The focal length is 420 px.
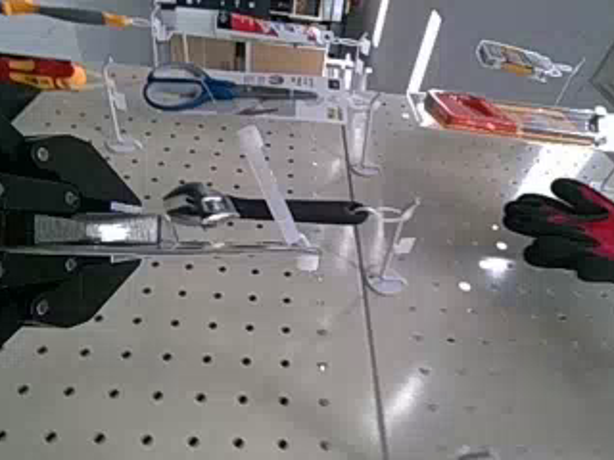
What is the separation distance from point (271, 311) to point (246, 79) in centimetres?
25.2

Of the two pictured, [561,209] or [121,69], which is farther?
[121,69]

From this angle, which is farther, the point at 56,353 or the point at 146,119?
the point at 146,119

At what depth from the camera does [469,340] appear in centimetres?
34.7

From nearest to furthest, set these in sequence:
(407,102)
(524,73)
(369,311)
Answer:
(369,311) < (524,73) < (407,102)

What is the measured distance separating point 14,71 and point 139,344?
0.31 m

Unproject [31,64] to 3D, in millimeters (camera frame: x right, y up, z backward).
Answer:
(-272, 165, -410)

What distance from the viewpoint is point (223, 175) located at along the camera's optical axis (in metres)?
0.46

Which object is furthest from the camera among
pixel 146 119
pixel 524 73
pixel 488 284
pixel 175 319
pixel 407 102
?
pixel 407 102

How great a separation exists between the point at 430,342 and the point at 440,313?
0.03 m

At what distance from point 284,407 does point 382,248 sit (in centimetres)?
18.7

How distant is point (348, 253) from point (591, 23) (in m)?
2.07

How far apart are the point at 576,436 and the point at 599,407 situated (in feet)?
0.12

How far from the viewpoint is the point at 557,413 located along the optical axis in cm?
31.0

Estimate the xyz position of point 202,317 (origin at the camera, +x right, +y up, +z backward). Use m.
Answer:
(-0.083, -0.070, -0.332)

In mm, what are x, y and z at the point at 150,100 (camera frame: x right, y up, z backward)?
(-156, 130, -416)

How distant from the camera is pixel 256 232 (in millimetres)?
405

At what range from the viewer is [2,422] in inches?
10.17

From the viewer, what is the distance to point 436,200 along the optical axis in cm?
47.9

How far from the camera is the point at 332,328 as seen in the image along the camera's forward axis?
1.115 ft

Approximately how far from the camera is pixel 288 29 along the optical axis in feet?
1.77

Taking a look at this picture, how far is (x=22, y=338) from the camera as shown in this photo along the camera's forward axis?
0.30 metres

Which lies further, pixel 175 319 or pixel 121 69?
pixel 121 69
